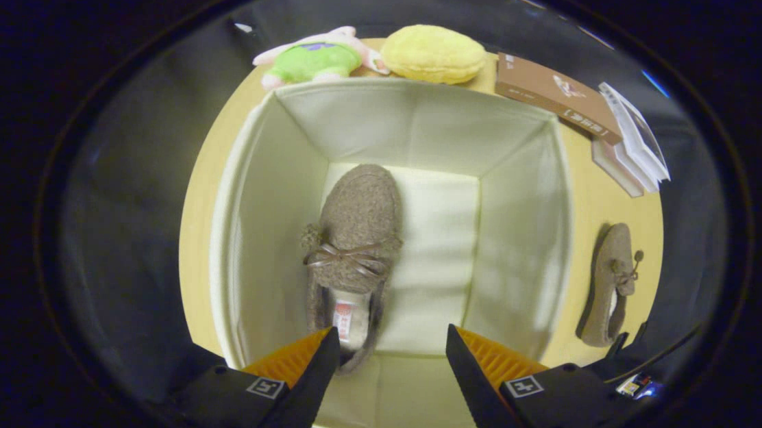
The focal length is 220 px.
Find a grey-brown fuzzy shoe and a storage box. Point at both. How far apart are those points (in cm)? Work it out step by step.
Grey-brown fuzzy shoe: pixel (350, 244), depth ≈ 17.5 cm
Storage box: pixel (466, 144), depth ≈ 16.8 cm
Difference in the image plane ≈ 13.8 cm
Depth difference = 17.5 - 16.8 = 0.7 cm
Straight-line distance = sqrt(difference in the image plane^2 + depth difference^2) = sqrt(13.8^2 + 0.7^2) = 13.8 cm
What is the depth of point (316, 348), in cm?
11.1
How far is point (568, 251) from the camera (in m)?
0.105
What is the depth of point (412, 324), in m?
0.250
